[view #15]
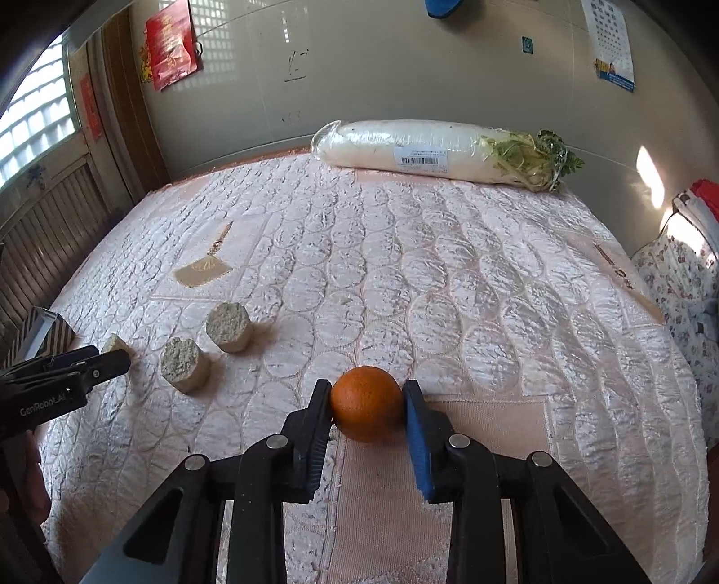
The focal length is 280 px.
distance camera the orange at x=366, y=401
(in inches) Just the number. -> 3.9
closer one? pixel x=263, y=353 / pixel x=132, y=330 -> pixel x=263, y=353
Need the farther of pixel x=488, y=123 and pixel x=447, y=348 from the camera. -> pixel x=488, y=123
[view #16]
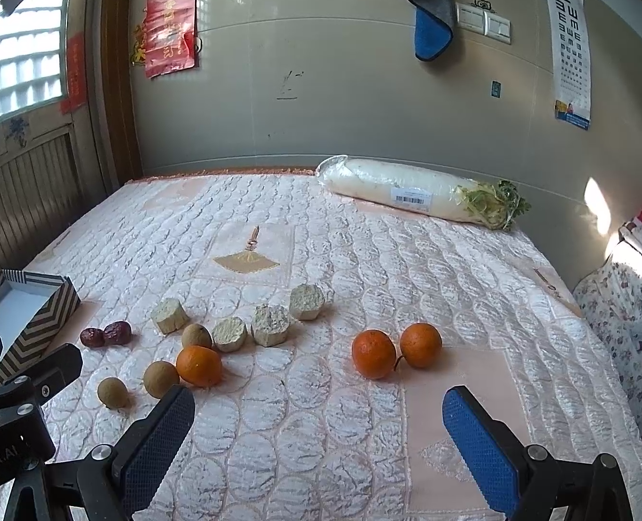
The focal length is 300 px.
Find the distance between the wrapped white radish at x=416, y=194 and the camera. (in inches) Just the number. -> 16.2
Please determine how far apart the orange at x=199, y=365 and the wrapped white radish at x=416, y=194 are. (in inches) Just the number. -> 14.3
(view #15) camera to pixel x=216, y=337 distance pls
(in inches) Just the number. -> 5.8
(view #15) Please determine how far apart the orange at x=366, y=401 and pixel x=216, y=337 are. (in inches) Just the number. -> 3.9
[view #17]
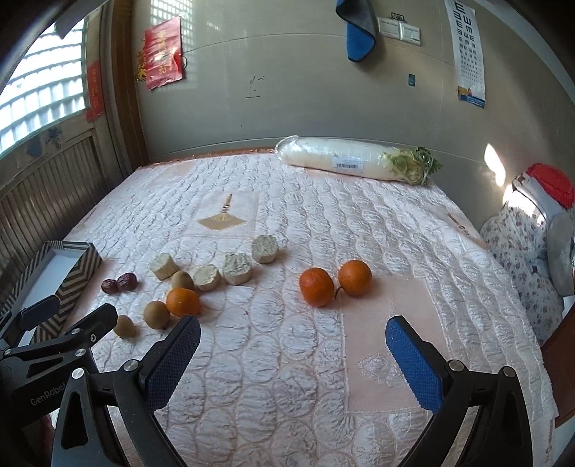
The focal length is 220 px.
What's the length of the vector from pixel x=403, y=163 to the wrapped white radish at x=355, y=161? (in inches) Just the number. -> 3.6
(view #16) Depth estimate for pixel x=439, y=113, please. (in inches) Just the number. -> 27.1
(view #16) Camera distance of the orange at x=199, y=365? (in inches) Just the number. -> 6.8
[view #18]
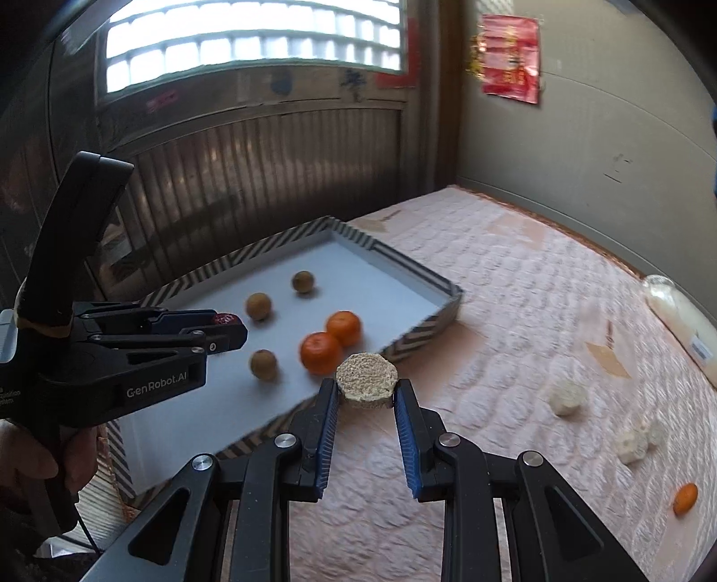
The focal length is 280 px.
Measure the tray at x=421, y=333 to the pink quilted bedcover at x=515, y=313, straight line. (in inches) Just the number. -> 5.2
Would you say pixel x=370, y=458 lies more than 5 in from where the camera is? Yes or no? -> Yes.
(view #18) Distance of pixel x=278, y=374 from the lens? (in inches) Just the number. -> 8.6
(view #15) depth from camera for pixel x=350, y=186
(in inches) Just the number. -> 11.5
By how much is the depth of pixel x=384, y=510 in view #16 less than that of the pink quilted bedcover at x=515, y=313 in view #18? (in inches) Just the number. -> 6.0
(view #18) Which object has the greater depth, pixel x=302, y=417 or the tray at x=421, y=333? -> tray at x=421, y=333
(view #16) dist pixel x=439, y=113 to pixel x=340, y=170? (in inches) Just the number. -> 17.9
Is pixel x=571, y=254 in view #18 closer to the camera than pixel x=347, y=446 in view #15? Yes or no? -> No.
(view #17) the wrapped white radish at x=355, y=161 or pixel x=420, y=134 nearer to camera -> wrapped white radish at x=355, y=161
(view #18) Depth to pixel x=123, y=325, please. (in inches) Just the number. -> 5.2
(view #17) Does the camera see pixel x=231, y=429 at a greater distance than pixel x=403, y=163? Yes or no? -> No.
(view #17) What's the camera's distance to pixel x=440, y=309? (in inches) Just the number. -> 7.0
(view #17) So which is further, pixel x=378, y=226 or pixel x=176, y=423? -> pixel x=378, y=226
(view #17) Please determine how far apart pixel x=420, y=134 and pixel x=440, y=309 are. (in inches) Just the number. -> 30.8
